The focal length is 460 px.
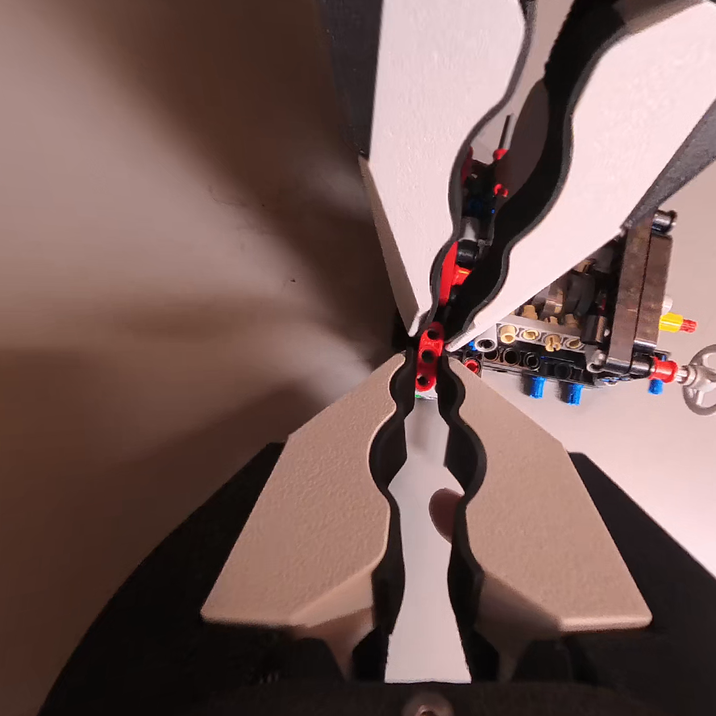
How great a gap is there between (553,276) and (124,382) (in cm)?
14.7

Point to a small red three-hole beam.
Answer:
(429, 358)

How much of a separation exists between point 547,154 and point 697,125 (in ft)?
0.099

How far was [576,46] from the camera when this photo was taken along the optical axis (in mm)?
89

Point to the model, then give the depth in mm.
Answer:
[594,329], 135 mm

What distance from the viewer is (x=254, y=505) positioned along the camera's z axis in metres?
0.083

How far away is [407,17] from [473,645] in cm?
18.2

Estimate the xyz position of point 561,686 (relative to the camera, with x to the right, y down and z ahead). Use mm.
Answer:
(23, 38, 46)

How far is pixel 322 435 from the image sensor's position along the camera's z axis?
0.099m

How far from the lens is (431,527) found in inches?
6.48

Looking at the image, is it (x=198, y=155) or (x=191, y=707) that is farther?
(x=198, y=155)

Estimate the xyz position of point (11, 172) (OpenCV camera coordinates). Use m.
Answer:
(-0.118, -0.063, 0.190)

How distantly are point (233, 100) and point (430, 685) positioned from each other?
0.682 ft

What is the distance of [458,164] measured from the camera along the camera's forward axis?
4.14 inches

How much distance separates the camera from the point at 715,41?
75 millimetres

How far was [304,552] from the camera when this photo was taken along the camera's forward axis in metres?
0.072

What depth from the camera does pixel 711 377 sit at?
135mm

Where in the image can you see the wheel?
(712, 378)
